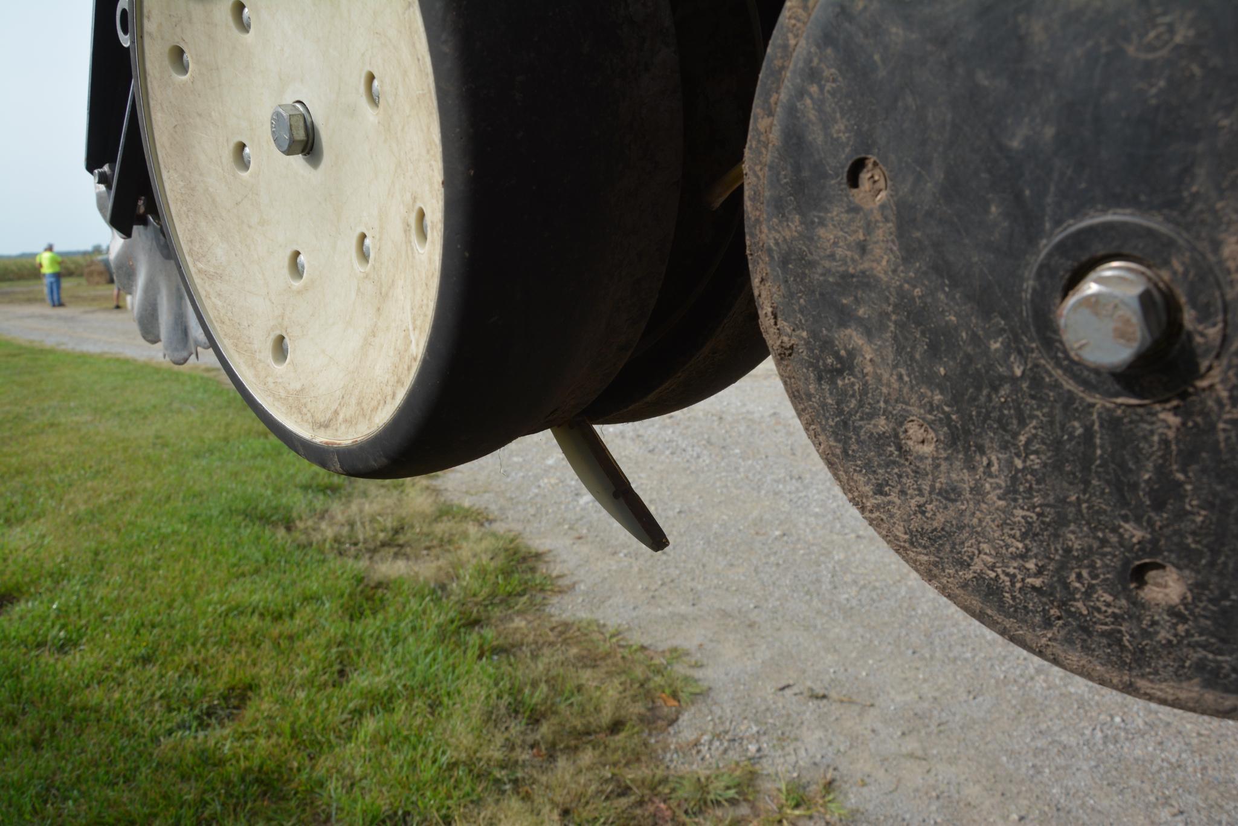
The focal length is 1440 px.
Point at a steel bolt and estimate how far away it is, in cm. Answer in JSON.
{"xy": [1113, 316], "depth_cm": 41.0}
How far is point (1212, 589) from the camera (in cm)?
42.7
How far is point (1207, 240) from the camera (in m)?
0.401
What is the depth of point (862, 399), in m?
0.505
